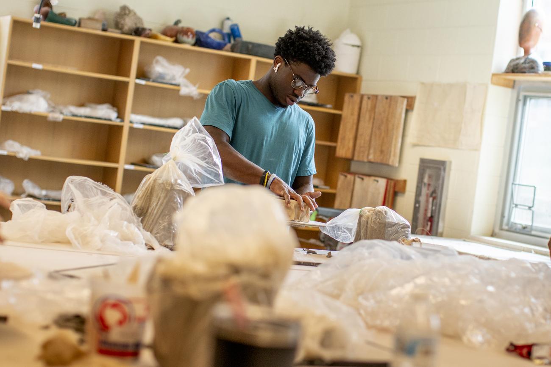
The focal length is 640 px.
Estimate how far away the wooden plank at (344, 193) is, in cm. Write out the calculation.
Endpoints: (347, 172), (341, 209)
Physical span ≈ 29.7 cm
Span in pixels = √((347 − 341)² + (209 − 172)²) = 37 px
Depth = focal length × physical span ÷ span in pixels = 640 × 29.7 ÷ 37 = 513.7 cm
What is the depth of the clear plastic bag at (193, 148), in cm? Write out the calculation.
Endpoints: (176, 132), (223, 184)
Physical span ≈ 23.4 cm
Span in pixels = √((223 − 176)² + (184 − 132)²) = 70 px
Depth = focal length × physical span ÷ span in pixels = 640 × 23.4 ÷ 70 = 213.9 cm
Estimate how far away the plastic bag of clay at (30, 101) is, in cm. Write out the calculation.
Endpoints: (2, 103), (52, 104)
Physical span ≈ 35.1 cm
Span in pixels = √((52 − 2)² + (104 − 103)²) = 50 px
Depth = focal length × physical span ÷ span in pixels = 640 × 35.1 ÷ 50 = 449.3 cm
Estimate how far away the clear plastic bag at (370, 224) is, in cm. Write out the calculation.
Endpoints: (319, 228), (410, 224)
Physical span ≈ 31.7 cm
Span in pixels = √((410 − 319)² + (228 − 224)²) = 91 px
Depth = focal length × physical span ÷ span in pixels = 640 × 31.7 ÷ 91 = 222.9 cm
